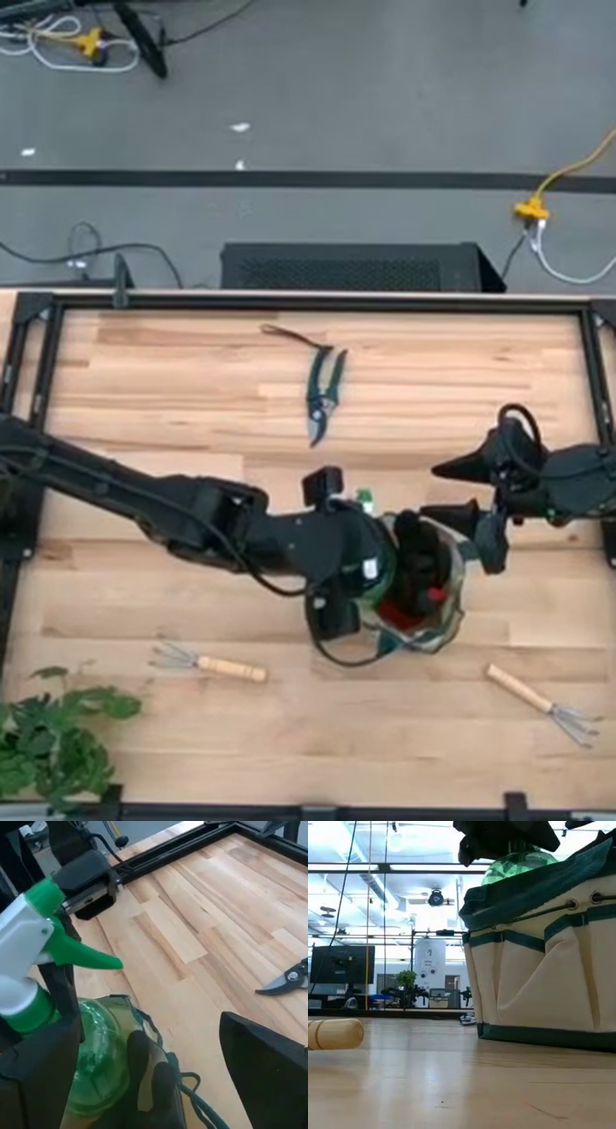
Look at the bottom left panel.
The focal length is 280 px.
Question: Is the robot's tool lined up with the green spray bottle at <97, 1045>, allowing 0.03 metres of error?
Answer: No

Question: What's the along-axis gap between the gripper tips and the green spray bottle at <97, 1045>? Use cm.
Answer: Approximately 7.0 centimetres

